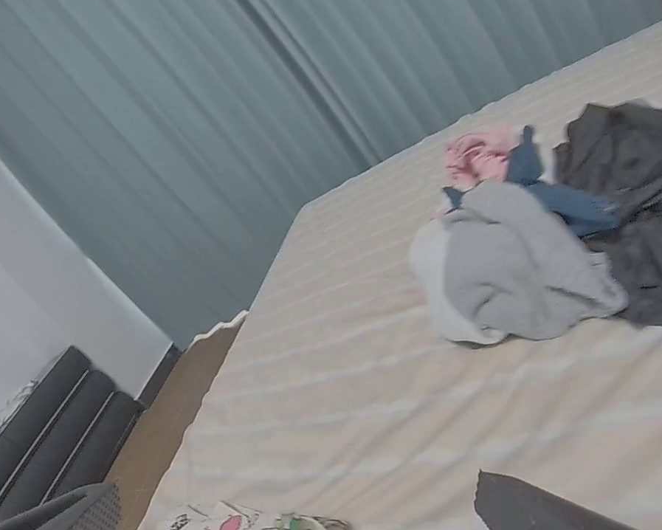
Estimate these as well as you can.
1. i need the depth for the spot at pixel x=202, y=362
1.99 m.
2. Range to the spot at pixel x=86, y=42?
1.35 m.
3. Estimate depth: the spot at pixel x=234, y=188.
1.70 m.
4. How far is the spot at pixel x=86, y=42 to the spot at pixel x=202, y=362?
1.70 m.
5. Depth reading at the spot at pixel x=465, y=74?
1.31 m.
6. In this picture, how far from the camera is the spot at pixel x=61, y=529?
0.05 m.
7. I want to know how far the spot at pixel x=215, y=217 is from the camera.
1.80 m.
